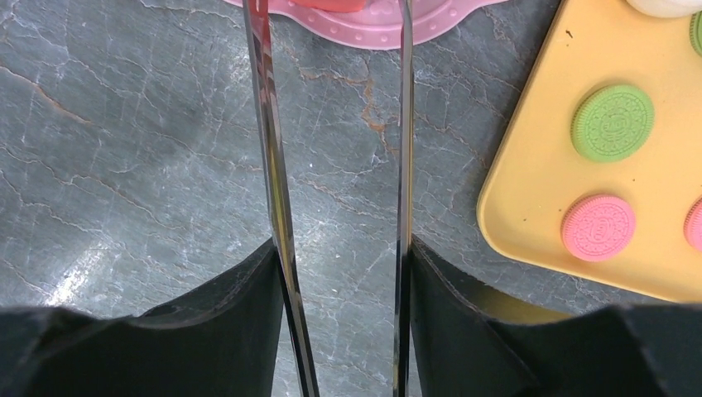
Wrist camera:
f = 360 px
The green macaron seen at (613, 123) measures five centimetres across.
